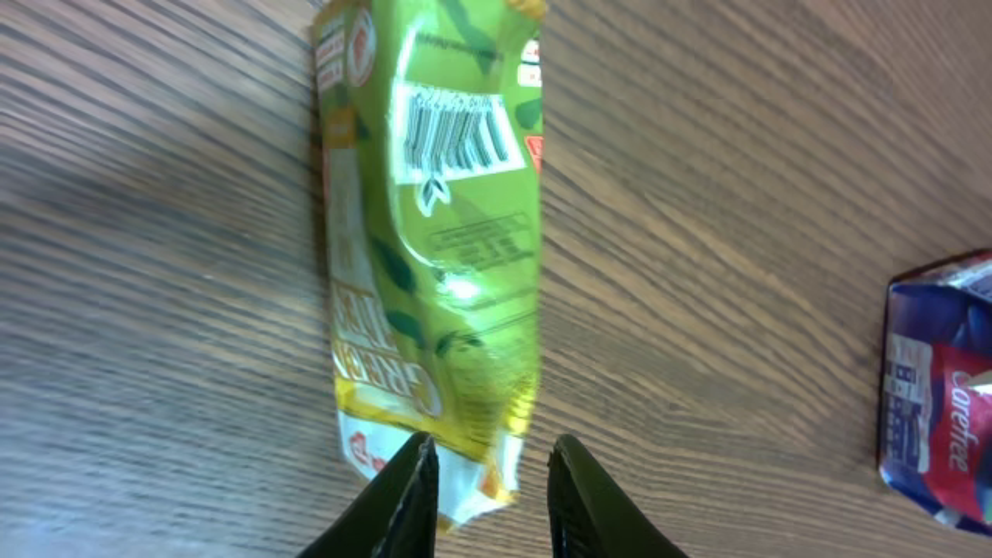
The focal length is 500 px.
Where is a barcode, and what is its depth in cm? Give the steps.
Pixel: (456, 144)
Endpoints: (458, 92), (458, 177)
Size in the image = 177 − 92 = 85 px
Actual size ≈ 1.7 cm
Distance from the camera = focal length × actual size / size in the image = 500 × 1.7 / 85 = 10.0 cm
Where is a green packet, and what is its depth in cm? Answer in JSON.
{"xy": [428, 62], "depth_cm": 9.6}
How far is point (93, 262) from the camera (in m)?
0.129
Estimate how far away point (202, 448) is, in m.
0.146
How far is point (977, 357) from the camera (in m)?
0.245
